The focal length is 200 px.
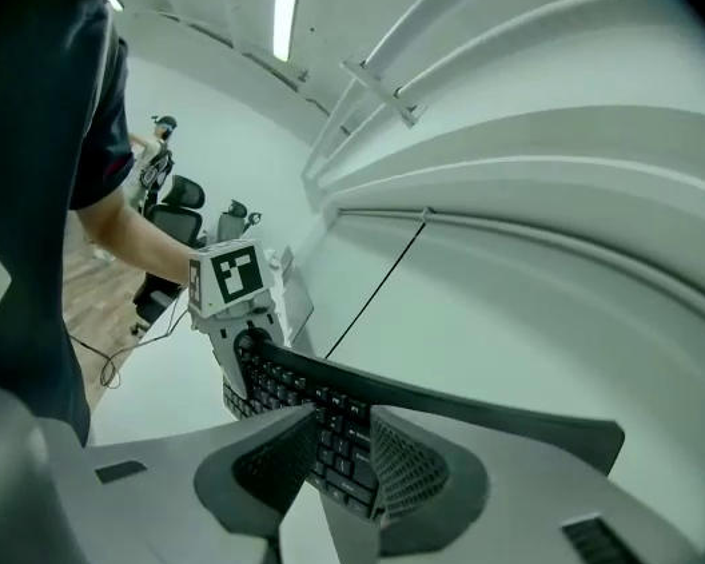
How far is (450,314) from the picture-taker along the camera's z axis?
2.359 feet

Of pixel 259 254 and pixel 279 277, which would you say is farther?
pixel 279 277

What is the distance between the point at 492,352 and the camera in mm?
527

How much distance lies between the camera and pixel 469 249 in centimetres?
80.6

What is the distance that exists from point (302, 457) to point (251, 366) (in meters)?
0.172

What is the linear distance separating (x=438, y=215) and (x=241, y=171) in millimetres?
2760

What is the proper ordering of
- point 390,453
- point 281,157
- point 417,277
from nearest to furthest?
point 390,453, point 417,277, point 281,157

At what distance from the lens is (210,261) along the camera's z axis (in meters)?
0.177

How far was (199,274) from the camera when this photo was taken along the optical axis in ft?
0.581

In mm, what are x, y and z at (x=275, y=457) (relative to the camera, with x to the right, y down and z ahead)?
(-32, 73, 63)

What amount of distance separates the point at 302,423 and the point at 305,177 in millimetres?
3370

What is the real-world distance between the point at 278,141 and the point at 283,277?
2190 mm

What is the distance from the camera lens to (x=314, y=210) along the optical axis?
3098mm

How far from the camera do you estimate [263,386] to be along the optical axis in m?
0.195

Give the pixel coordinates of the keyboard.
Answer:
(335,428)

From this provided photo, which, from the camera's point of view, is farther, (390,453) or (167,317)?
(167,317)

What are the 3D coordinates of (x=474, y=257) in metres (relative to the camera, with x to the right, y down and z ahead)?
(0.495, -0.109, 0.766)

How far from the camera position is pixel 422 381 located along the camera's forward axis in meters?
0.651
